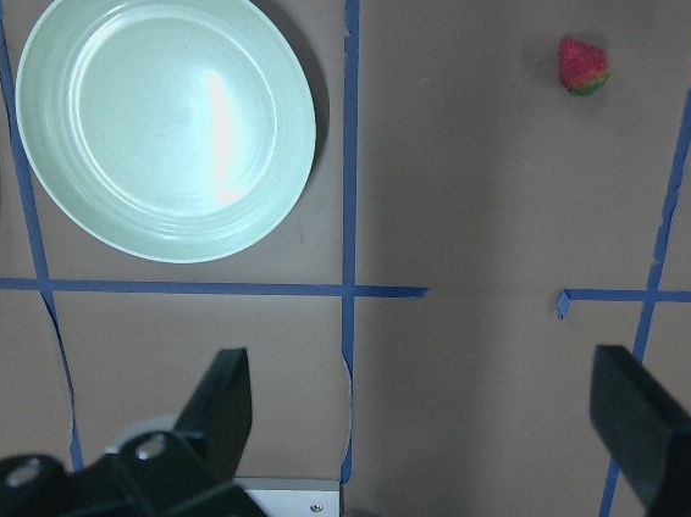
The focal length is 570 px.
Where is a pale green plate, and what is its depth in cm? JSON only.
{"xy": [166, 114], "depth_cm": 39.7}
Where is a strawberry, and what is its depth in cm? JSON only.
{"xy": [584, 71], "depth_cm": 36.7}
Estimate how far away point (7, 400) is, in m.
0.49
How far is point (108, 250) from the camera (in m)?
0.44
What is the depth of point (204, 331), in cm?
46.2
